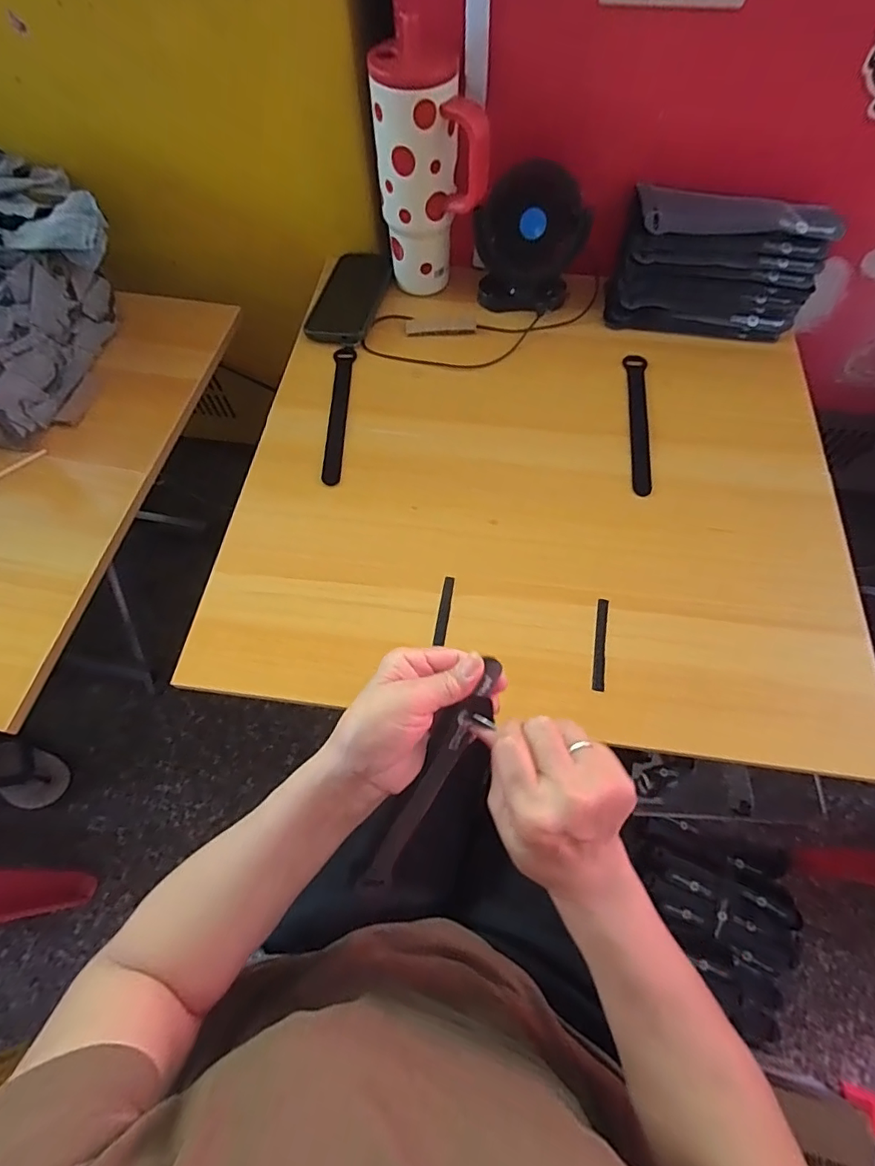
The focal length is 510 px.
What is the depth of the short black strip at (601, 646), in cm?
44.3
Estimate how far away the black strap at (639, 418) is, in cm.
54.9
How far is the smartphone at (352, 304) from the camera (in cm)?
63.5
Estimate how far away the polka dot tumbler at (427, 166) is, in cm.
55.1
